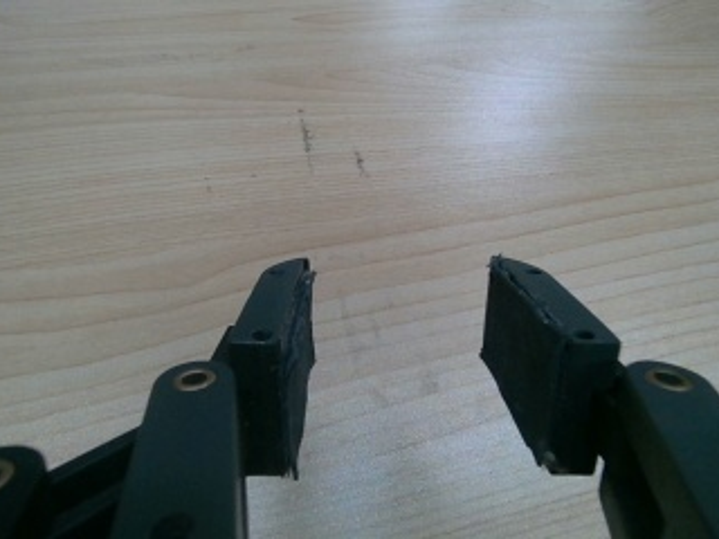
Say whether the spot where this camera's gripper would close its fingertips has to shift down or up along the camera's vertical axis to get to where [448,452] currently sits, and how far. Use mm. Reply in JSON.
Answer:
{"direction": "down", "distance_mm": 46}

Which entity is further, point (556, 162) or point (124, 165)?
point (556, 162)

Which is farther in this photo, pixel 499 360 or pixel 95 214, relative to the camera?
pixel 95 214

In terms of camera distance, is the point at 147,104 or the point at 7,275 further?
the point at 147,104

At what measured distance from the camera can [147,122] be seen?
0.210m

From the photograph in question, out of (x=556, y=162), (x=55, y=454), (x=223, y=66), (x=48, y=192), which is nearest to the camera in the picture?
(x=55, y=454)

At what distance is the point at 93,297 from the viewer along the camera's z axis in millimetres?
158

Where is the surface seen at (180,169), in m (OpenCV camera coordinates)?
(-0.072, -0.041, 0.195)

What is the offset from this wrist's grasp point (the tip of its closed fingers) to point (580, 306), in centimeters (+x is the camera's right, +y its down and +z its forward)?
(2.9, 0.0, -3.1)

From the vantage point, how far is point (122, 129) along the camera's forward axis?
0.206 m

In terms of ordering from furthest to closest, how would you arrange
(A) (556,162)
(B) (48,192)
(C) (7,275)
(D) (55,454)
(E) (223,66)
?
(E) (223,66) → (A) (556,162) → (B) (48,192) → (C) (7,275) → (D) (55,454)

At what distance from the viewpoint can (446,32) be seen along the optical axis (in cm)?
27.1

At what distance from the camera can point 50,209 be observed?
0.584 feet

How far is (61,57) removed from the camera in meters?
0.233

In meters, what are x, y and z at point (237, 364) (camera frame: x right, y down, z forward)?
(-0.019, 0.015, 0.073)

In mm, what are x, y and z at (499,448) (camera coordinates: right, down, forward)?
(41, 52, 142)

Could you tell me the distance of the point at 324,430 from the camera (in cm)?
14.0

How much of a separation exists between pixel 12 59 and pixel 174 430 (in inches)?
10.03

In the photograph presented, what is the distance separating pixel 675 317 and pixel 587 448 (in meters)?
0.122

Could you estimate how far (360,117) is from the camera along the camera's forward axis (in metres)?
0.222

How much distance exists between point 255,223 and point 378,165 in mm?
59

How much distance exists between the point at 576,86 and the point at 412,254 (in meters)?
0.146

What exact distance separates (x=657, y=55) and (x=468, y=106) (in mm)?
129

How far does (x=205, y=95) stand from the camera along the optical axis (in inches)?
8.81

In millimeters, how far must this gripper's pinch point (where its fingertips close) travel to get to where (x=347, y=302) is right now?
54

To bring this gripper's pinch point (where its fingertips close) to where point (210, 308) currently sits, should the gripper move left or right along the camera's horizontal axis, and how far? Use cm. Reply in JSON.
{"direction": "left", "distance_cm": 5.7}

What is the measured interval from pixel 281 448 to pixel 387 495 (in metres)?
0.067
